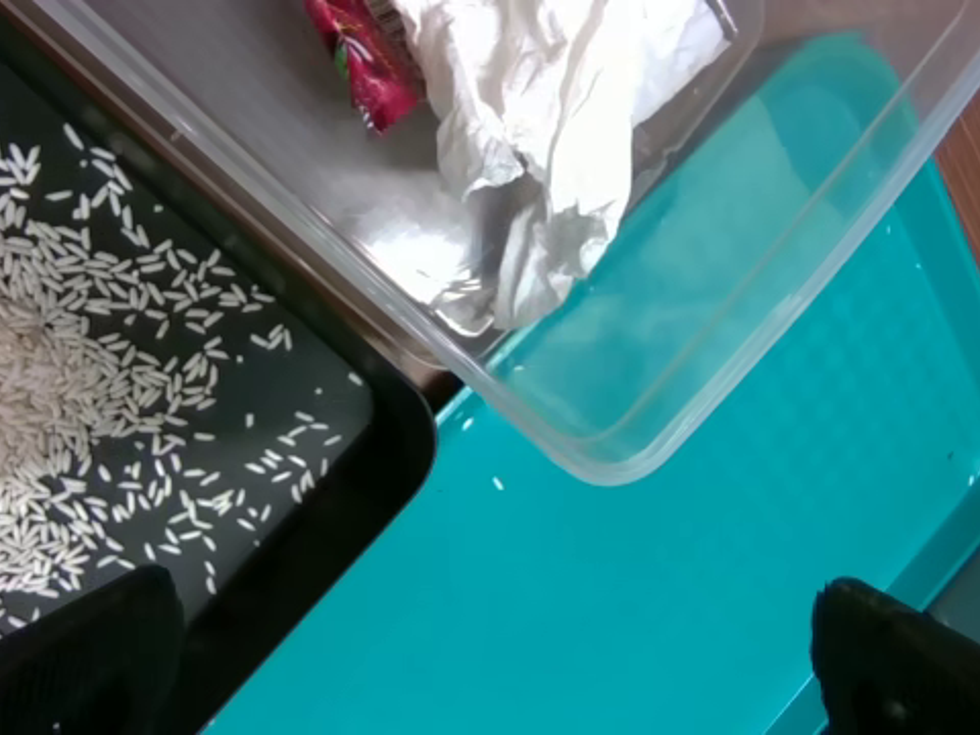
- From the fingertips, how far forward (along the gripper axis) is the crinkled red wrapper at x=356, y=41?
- Around 10.9 cm to go.
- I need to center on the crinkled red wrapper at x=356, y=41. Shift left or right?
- The answer is left.
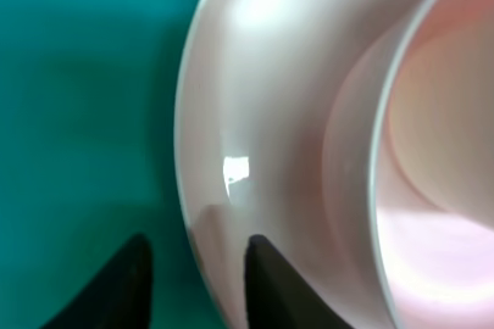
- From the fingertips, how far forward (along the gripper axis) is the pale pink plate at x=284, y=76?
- Around 4.4 cm to go.
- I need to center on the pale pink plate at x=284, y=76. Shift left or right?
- The answer is right.
